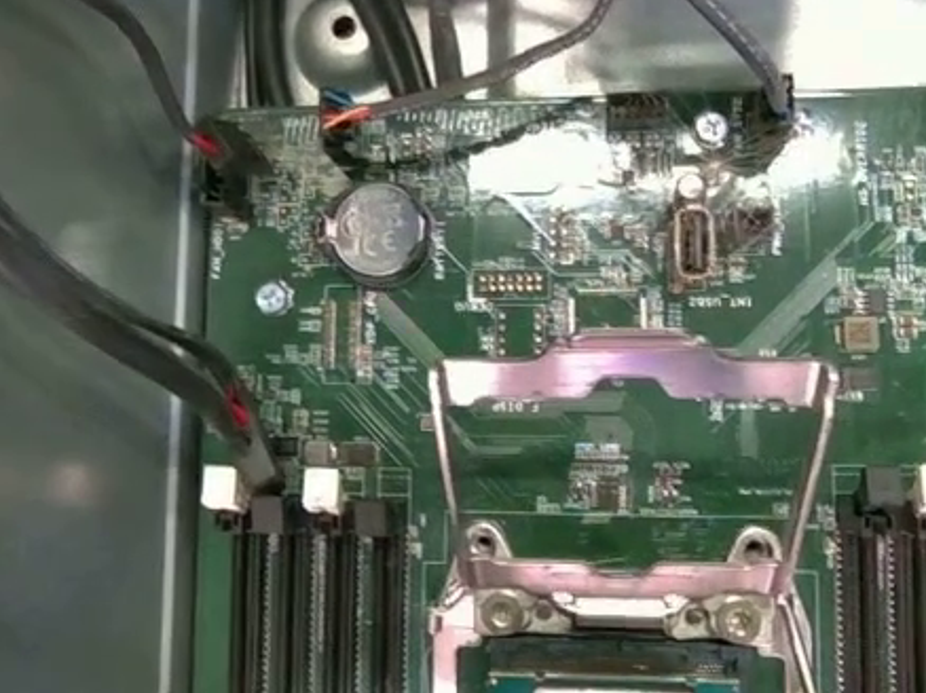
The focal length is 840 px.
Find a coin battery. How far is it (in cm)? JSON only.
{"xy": [377, 229], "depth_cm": 17.8}
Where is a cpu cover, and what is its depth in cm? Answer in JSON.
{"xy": [631, 364], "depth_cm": 12.6}
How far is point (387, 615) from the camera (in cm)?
17.3
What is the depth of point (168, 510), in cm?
17.6
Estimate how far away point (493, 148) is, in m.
0.18
